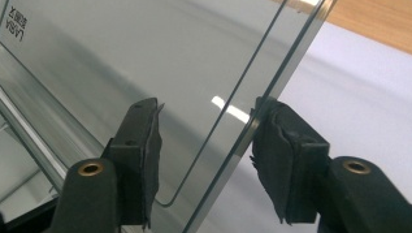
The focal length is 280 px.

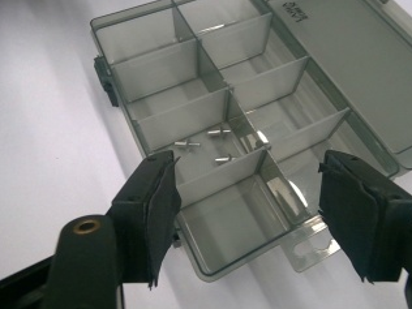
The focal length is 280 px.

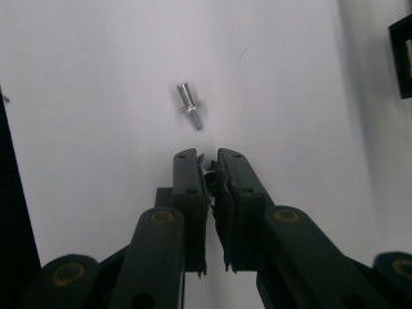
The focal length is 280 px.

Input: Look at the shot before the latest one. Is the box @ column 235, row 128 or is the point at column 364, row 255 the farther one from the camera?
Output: The box @ column 235, row 128, I'd say.
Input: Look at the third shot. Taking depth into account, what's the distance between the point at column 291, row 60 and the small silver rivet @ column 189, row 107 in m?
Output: roughly 0.044 meters
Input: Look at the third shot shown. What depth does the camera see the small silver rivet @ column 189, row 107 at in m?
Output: Somewhere near 0.109 meters.
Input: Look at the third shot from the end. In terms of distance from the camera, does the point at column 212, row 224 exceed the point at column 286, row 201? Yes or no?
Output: yes
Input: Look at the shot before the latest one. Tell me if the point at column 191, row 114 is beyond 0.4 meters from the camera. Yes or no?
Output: no
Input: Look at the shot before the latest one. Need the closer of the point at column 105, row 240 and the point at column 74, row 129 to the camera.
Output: the point at column 105, row 240
